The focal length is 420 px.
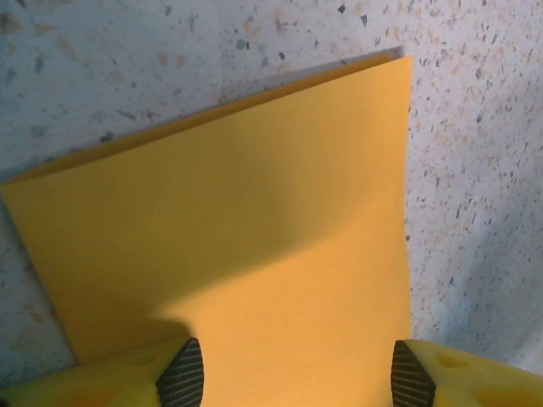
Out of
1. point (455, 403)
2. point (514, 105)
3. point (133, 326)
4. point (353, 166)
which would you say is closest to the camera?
point (455, 403)

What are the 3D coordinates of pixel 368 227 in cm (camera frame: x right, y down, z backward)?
(2.9, 0.7, -12.5)

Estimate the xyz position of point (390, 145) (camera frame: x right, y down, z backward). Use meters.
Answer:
(0.035, -0.017, -0.121)

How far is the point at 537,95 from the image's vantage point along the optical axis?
0.18 meters

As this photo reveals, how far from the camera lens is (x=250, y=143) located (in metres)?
0.09

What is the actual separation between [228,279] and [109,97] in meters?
0.05

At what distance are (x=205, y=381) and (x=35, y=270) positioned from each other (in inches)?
1.93

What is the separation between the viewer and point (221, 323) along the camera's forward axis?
98 millimetres

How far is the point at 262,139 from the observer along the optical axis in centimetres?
9.1

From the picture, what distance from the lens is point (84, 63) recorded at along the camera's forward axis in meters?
0.07

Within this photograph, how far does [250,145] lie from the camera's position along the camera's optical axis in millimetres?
90

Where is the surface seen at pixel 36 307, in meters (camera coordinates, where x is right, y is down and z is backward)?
(-0.039, 0.017, -0.071)

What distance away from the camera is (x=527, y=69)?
170 millimetres

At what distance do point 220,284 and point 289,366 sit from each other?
0.04 m

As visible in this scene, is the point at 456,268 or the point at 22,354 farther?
the point at 456,268

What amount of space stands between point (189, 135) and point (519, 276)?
0.23 m

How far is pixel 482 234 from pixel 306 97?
13.0cm

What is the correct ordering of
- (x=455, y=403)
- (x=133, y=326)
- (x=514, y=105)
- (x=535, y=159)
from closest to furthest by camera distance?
(x=455, y=403) → (x=133, y=326) → (x=514, y=105) → (x=535, y=159)

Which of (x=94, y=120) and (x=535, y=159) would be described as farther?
(x=535, y=159)

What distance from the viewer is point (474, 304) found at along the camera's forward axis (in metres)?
0.20

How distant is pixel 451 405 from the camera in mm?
61

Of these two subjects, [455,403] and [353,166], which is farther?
[353,166]
